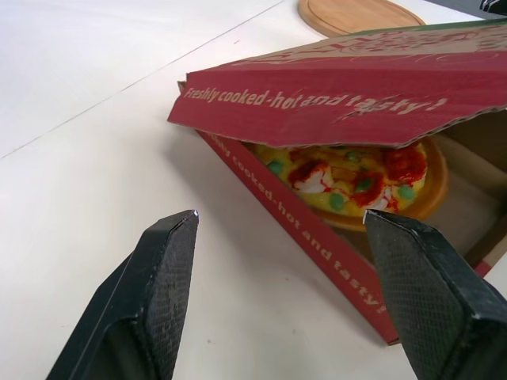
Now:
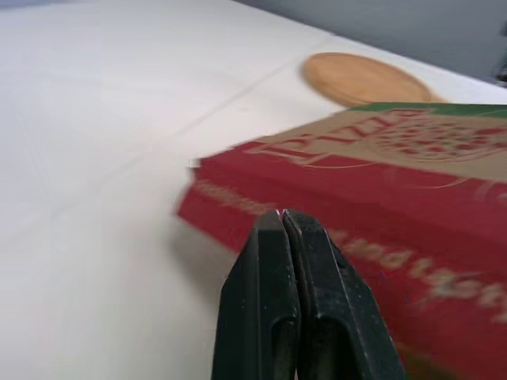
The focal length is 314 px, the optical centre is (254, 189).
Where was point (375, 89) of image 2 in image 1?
[369, 24]
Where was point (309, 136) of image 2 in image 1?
[292, 52]
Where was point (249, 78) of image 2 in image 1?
[243, 13]
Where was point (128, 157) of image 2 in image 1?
[126, 80]
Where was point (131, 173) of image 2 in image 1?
[129, 94]
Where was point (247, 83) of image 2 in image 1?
[241, 18]
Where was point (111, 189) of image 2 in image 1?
[111, 106]
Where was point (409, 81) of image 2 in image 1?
[405, 17]
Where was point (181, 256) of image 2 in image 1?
[176, 158]
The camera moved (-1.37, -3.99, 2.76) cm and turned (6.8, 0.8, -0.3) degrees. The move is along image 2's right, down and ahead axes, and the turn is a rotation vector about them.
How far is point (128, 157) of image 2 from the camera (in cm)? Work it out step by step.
In image 1: (126, 80)
Lens distortion: small
With the camera's turn undone = (126, 80) rotated by (-6.8, -0.8, 0.3) degrees = (126, 119)
Parallax in y = 119 - 157 = -38 px
Pixels from centre = 119 - 189 = -70 px
Depth = (focal length · move down - pixels from centre · move ahead) / parallax = (314 · (-3.99) - (-70) · 2.76) / (-38) = (-1252.86 - (-193.2)) / (-38) = -1059.66 / (-38) = 27.9 cm
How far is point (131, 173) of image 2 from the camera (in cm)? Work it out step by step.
In image 1: (129, 94)
Lens distortion: small
With the camera's turn undone = (129, 94) rotated by (-6.8, -0.8, 0.3) degrees = (128, 132)
Parallax in y = 132 - 173 = -41 px
Pixels from centre = 132 - 189 = -57 px
Depth = (focal length · move down - pixels from centre · move ahead) / parallax = (314 · (-3.99) - (-57) · 2.76) / (-41) = (-1252.86 - (-157.32)) / (-41) = -1095.54 / (-41) = 26.7 cm
